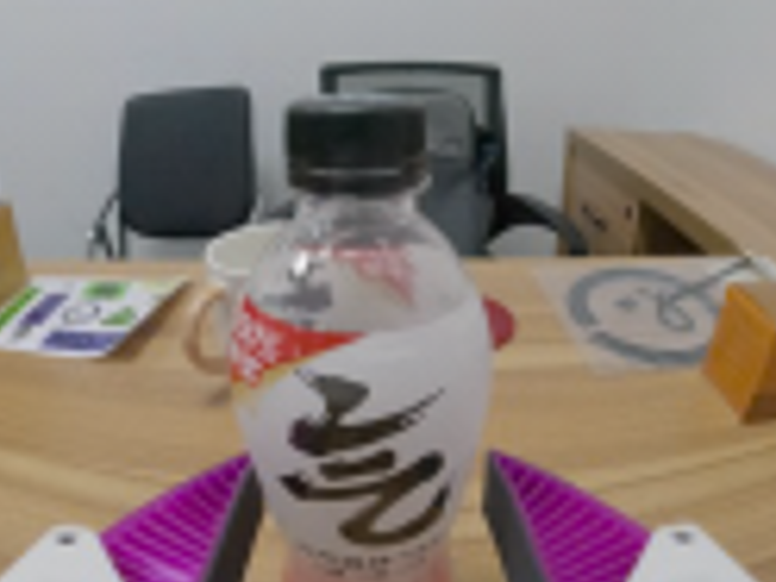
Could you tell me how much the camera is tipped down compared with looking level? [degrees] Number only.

28

